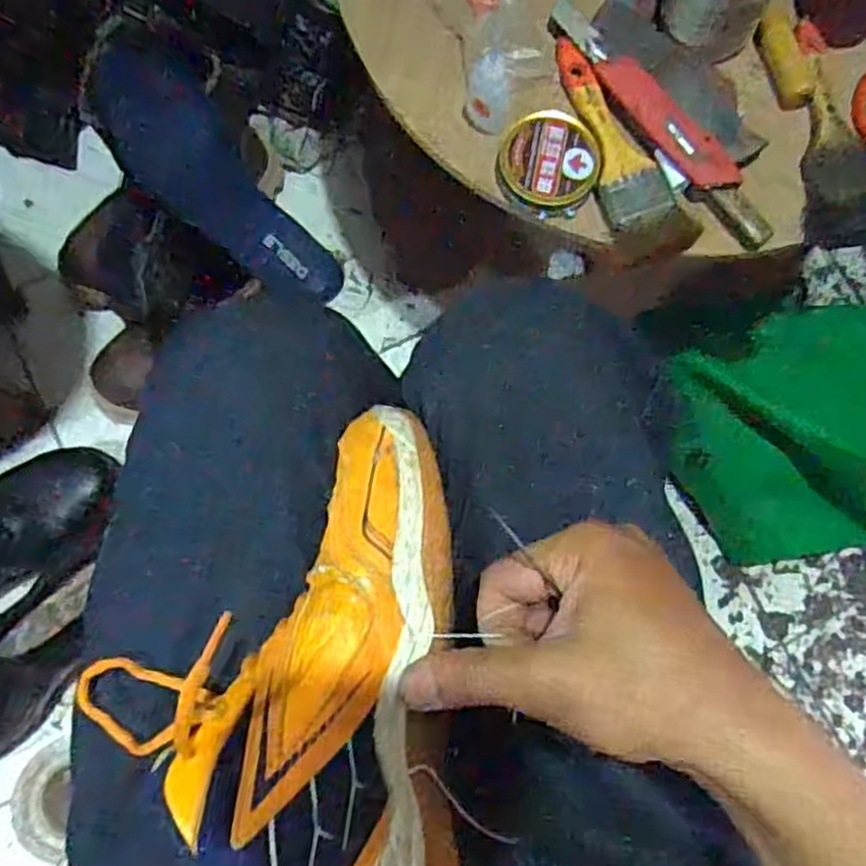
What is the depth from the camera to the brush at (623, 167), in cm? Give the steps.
Edges: (556, 39), (695, 242)
Physical span parallel to the image plane ≈ 17.4 cm
Span in the image = √((695 - 556)² + (242 - 39)²) = 246 px
Focal length ≈ 750 px
Distance = focal length · physical span / span in the image = 750 · 17.4 / 246 = 53.0 cm
